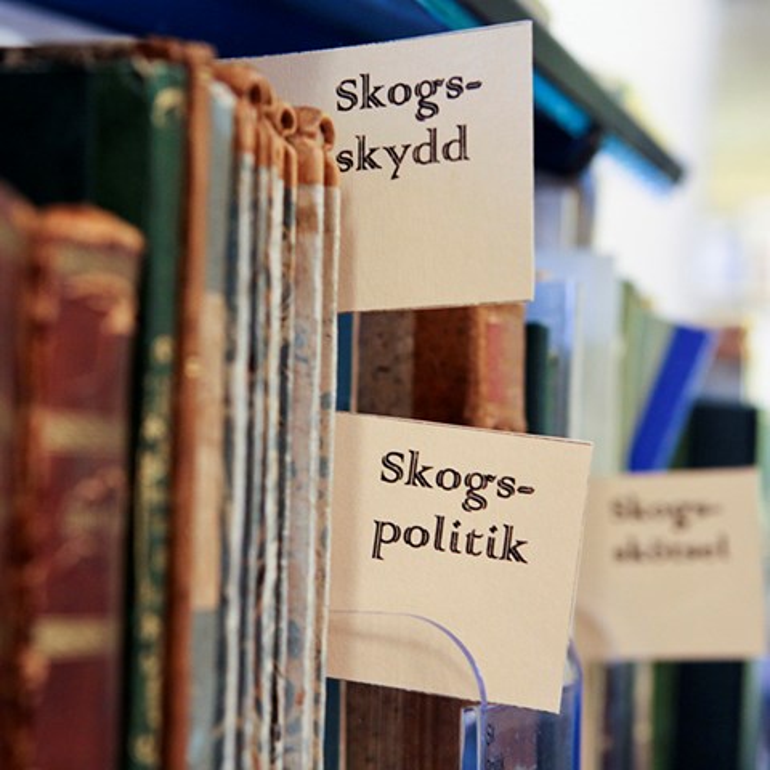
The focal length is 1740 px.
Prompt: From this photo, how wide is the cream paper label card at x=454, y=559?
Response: Approximately 88 mm.

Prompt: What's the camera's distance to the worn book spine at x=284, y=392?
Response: Approximately 479 mm.

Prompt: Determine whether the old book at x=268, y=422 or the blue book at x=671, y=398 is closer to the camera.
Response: The old book.

